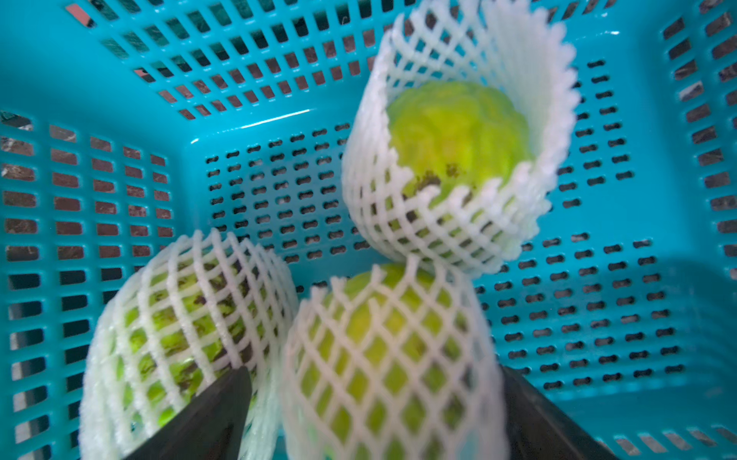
| the spot at <214, 334>–the teal basket seen at <258, 119> distance | 13.2 centimetres |
| the spot at <670, 37>–the spot at <651, 147> distance | 5.4 centimetres |
| the spot at <562, 243>–the spot at <326, 243> distance | 13.6 centimetres |
| the spot at <341, 36>–the spot at <260, 111> distance | 6.9 centimetres |
